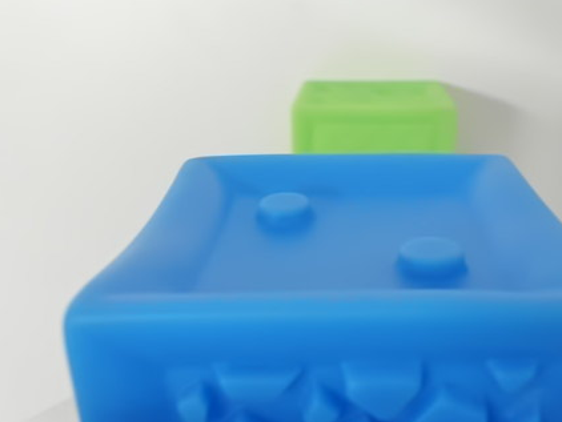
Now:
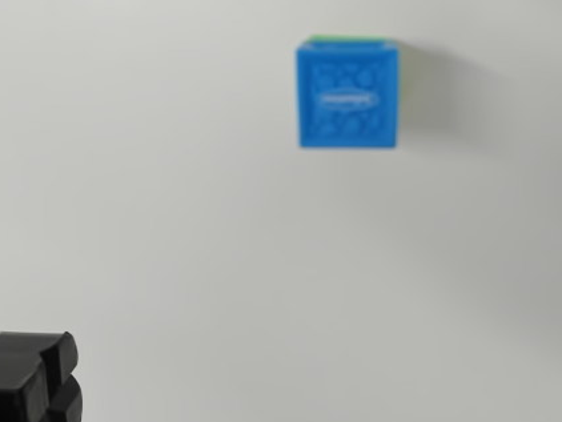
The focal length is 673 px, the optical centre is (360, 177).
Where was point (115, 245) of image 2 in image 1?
[4, 419]
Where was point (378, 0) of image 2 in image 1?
[421, 20]
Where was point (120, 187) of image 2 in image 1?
[5, 331]
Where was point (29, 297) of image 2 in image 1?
out of view
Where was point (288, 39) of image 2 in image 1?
[268, 89]
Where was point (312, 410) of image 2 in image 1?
out of view
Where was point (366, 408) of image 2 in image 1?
out of view
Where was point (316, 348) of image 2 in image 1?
out of view
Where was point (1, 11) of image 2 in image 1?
out of view
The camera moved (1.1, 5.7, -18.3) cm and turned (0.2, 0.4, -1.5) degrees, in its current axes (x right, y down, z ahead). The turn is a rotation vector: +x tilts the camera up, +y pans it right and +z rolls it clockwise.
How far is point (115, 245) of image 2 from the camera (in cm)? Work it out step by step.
In image 1: (4, 419)
Lens distortion: small
Corrected for the turn = (4, 419) rotated by (-0.2, -0.4, 1.5) degrees = (-9, 413)
Parallax in y = 413 - 245 = 168 px
Pixels from centre = 413 - 177 = 236 px
Depth = (focal length * move down - pixels from centre * move ahead) / parallax = (673 * 5.7 - 236 * (-18.3)) / 168 = (3836.1 - (-4318.8)) / 168 = 8154.9 / 168 = 48.5 cm
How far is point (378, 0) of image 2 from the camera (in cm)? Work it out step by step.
In image 1: (421, 20)
Lens distortion: small
Corrected for the turn = (421, 20) rotated by (-0.2, -0.4, 1.5) degrees = (420, 24)
Parallax in x = 420 - 378 = 42 px
Pixels from centre = 420 - 360 = 60 px
Depth = (focal length * move right - pixels from centre * move ahead) / parallax = (673 * 1.1 - 60 * (-18.3)) / 42 = (740.3 - (-1098)) / 42 = 1838.3 / 42 = 43.8 cm
